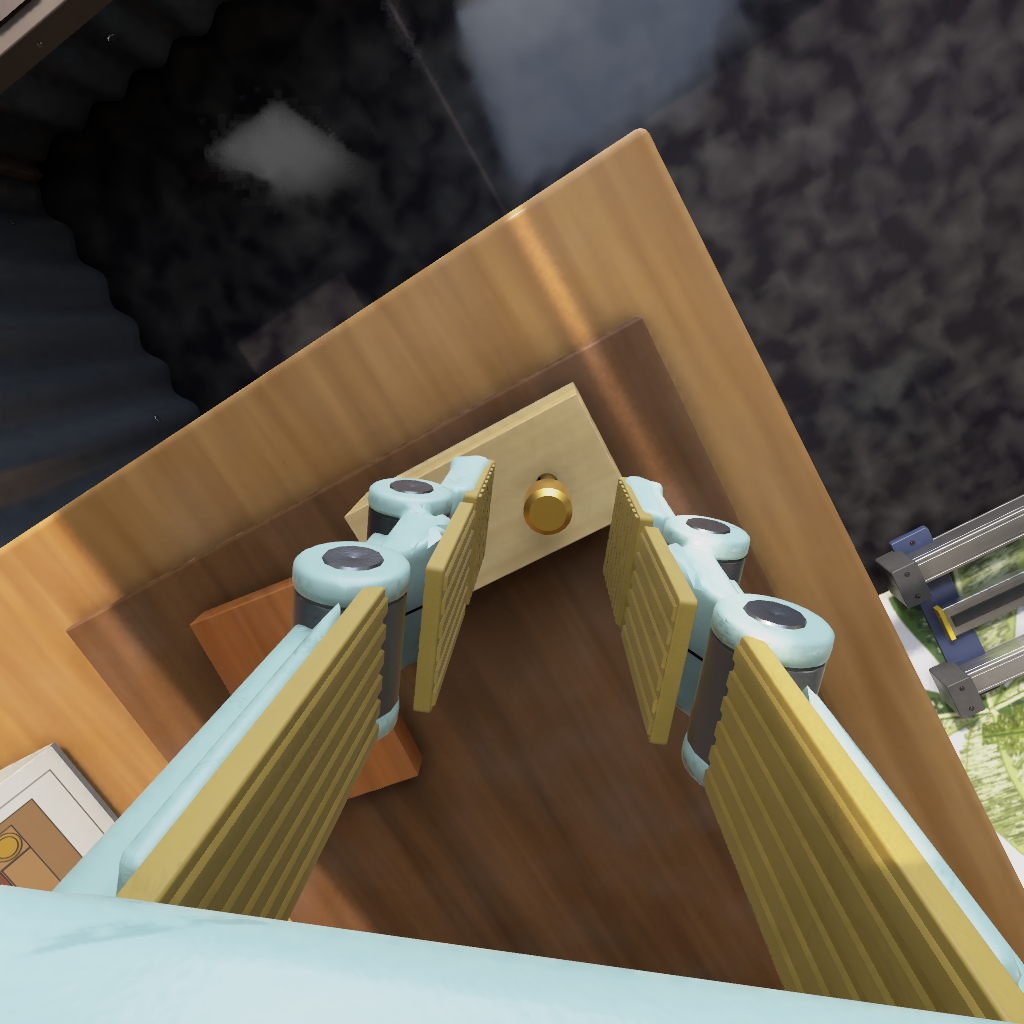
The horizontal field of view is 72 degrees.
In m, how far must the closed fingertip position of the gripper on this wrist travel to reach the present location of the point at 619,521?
0.022

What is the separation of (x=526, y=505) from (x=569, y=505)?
14mm

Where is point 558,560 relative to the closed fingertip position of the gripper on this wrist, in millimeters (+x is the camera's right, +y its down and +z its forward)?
(10, 13, 107)

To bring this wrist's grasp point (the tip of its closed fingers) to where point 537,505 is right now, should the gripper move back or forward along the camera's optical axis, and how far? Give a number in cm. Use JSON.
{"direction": "forward", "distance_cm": 2.4}

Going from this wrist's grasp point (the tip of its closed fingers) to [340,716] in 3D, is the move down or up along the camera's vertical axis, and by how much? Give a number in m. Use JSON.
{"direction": "down", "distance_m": 0.022}

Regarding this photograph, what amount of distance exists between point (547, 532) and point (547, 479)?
0.063 ft

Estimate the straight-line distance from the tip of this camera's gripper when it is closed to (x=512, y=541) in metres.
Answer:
0.068

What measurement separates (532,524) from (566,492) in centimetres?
1.6

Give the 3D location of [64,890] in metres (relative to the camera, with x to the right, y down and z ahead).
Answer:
(-0.043, 0.036, 0.067)

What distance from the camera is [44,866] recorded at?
341 mm

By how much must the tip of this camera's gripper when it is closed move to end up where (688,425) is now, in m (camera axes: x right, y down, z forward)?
(0.062, -0.044, 0.087)

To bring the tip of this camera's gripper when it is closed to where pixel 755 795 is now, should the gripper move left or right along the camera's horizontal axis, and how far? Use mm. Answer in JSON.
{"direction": "right", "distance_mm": 26}

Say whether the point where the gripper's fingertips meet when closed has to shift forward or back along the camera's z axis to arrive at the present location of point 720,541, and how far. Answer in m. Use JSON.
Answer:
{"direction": "back", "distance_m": 0.035}

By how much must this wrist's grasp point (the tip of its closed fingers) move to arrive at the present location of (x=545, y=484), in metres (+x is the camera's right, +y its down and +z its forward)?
(0.000, -0.018, 0.029)

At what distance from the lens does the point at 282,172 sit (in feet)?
3.271

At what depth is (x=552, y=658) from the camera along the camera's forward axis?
1.054ft

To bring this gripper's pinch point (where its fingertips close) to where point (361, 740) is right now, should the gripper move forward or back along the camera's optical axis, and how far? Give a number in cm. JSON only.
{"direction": "back", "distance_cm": 8.4}

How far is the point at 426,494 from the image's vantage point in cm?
17.1

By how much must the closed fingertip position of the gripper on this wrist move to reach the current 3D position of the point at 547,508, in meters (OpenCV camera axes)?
(0.001, -0.010, 0.024)

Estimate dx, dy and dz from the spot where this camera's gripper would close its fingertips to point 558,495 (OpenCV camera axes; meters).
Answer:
(0.004, -0.014, 0.024)
